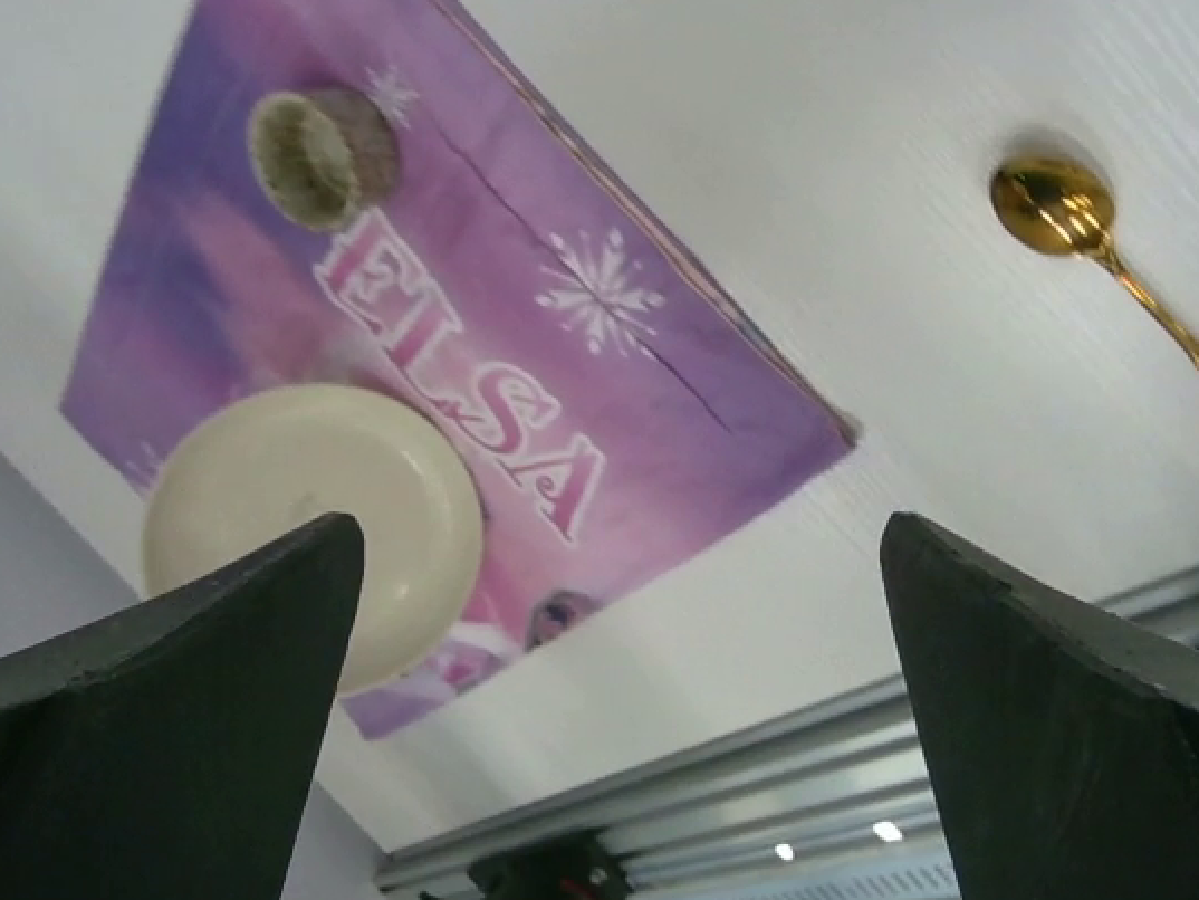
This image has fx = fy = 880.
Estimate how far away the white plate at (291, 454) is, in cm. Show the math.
Real span ~ 22.2 cm
Edges: (178, 449), (467, 595)
Span in pixels = sqrt((467 - 178)**2 + (595 - 449)**2) = 324 px
Depth = focal length * real span / span in pixels = 880 * 22.2 / 324 = 60.3 cm
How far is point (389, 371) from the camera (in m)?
0.542
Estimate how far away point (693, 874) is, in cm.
66.5
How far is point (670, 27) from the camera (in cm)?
36.9
